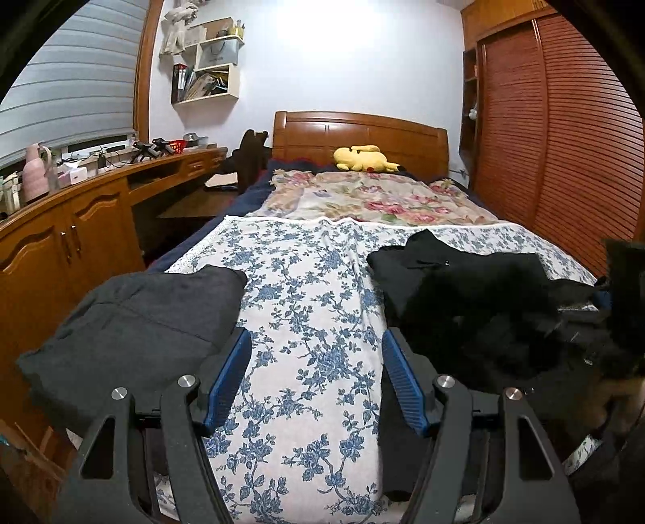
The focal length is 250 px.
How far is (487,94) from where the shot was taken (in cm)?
110.5

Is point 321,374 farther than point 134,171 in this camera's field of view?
No

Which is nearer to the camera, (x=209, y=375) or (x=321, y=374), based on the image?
(x=209, y=375)

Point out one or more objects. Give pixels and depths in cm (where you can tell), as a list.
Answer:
- long table (101, 190)
- wooden headboard (359, 131): 169.4 cm
- yellow plush toy (365, 158): 159.9 cm
- folded dark grey garment (137, 323): 28.1 cm
- flowered quilt (375, 200): 119.0 cm

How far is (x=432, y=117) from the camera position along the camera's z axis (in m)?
1.651

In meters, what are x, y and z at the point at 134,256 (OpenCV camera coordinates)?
(-0.835, -0.068, 0.922)

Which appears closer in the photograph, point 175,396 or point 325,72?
point 175,396

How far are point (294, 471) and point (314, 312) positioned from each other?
274 mm

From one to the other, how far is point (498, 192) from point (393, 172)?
2.495ft

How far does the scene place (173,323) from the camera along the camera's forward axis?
0.989 ft

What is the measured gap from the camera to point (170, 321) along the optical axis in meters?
0.302

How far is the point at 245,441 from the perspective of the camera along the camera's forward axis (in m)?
0.207

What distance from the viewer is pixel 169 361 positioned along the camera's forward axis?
0.805ft

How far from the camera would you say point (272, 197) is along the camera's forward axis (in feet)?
3.548

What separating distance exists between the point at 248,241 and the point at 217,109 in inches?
68.08

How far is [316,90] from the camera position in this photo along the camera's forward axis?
5.260 ft

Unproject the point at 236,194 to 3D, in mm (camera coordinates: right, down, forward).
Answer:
(-455, -435, 1317)

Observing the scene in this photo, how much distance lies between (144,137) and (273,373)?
179.4 centimetres
